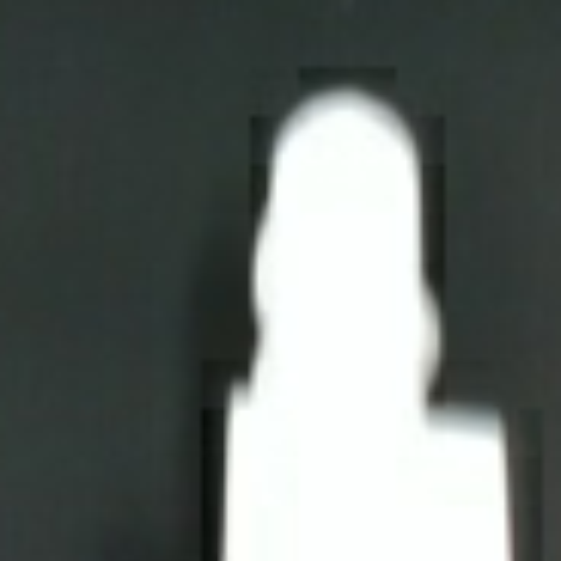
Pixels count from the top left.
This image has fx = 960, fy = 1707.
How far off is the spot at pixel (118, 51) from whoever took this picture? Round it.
The camera's distance to the spot at pixel (118, 51) comes out to 6 in.
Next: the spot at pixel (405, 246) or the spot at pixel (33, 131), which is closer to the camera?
In this photo, of the spot at pixel (405, 246) and the spot at pixel (33, 131), the one closer to the camera is the spot at pixel (405, 246).
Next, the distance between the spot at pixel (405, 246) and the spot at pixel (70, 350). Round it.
Between the spot at pixel (405, 246) and the spot at pixel (70, 350), the distance is 2 in.
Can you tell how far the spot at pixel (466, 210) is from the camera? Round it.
From the lens, the spot at pixel (466, 210) is about 6 in away.
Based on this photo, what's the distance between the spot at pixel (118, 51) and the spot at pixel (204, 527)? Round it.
In the real scene, the spot at pixel (118, 51) and the spot at pixel (204, 527) are separated by 2 in, point to point.
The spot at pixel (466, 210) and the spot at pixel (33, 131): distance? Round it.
A straight line from the spot at pixel (466, 210) to the spot at pixel (33, 131) would be 3 in long.
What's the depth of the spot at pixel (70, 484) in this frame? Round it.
The spot at pixel (70, 484) sits 5 in from the camera.
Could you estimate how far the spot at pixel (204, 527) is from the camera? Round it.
Looking through the camera, the spot at pixel (204, 527) is about 5 in away.
